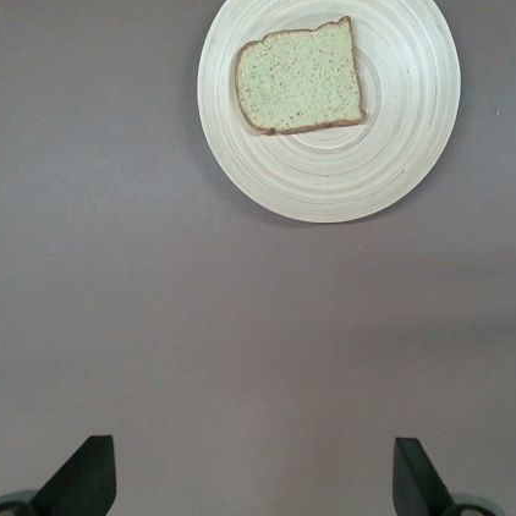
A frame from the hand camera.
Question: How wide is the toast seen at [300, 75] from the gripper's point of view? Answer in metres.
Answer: I'd estimate 0.142 m.

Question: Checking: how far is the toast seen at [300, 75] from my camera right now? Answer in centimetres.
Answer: Estimated at 54.5 cm.

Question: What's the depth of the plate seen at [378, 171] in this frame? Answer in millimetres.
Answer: Roughly 572 mm.

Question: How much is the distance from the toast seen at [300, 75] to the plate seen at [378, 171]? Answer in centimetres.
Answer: It's about 14.5 cm.

